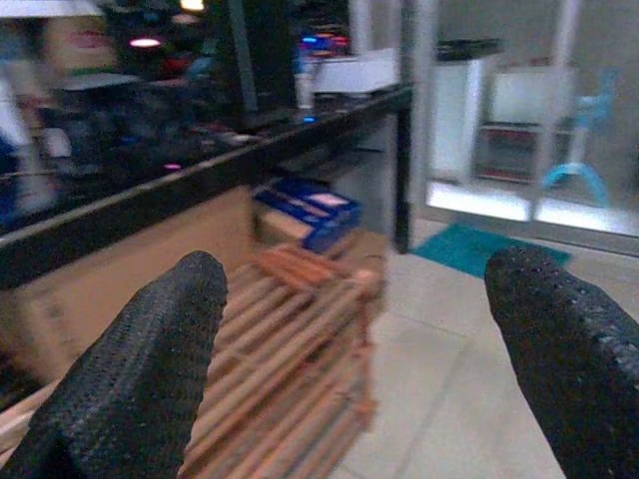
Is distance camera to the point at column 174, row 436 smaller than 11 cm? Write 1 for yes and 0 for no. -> 1
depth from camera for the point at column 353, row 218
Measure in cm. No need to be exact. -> 103 cm
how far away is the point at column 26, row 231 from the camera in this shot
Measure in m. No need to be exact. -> 0.52 m
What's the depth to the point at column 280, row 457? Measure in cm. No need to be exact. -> 62 cm
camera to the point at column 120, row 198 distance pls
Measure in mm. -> 613 mm
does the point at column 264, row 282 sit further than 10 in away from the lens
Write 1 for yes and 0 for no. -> 1
